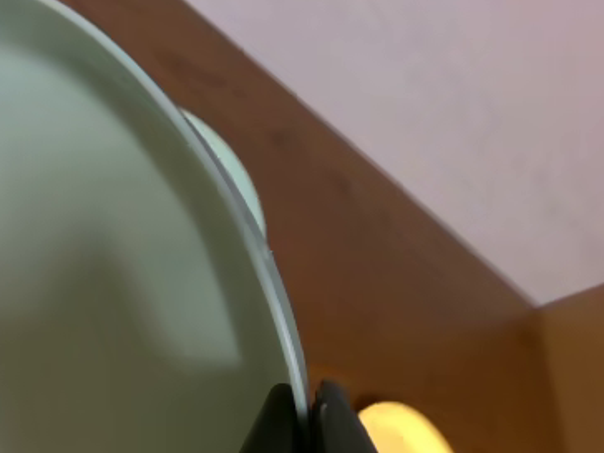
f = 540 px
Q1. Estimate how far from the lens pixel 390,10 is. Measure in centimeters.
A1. 54.5 cm.

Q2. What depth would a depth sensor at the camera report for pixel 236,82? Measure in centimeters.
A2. 56.2 cm.

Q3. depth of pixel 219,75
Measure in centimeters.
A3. 54.6 cm.

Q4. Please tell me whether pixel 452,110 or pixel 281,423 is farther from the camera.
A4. Pixel 452,110.

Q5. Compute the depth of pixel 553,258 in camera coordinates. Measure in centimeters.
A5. 81.1 cm.

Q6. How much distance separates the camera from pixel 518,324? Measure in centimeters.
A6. 79.9 cm.

